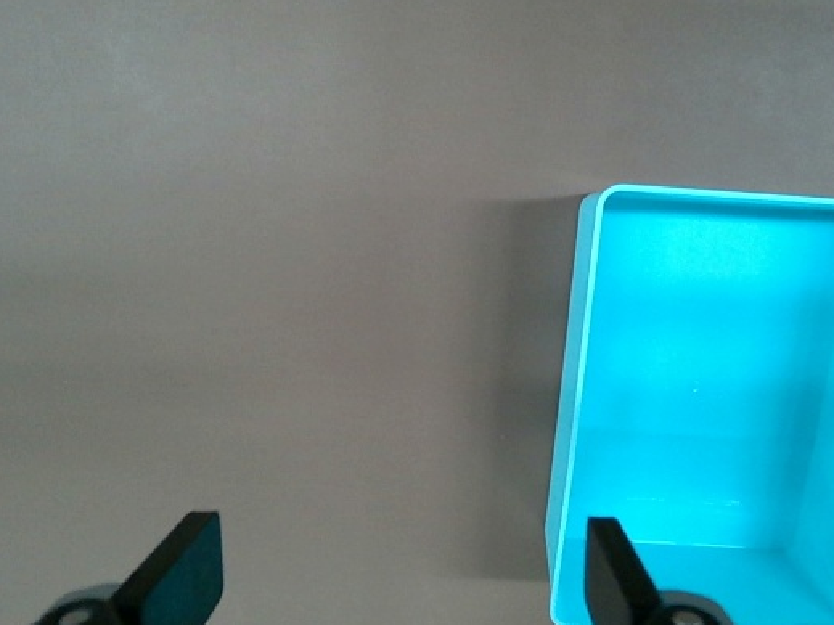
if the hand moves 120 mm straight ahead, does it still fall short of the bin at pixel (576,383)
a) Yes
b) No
a) Yes
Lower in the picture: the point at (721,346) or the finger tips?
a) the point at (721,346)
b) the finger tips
b) the finger tips
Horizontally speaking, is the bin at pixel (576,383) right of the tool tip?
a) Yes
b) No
a) Yes
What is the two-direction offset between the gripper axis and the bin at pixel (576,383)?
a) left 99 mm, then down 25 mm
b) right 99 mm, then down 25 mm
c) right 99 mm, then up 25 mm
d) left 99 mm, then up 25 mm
b) right 99 mm, then down 25 mm
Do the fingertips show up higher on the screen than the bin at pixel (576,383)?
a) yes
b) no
b) no
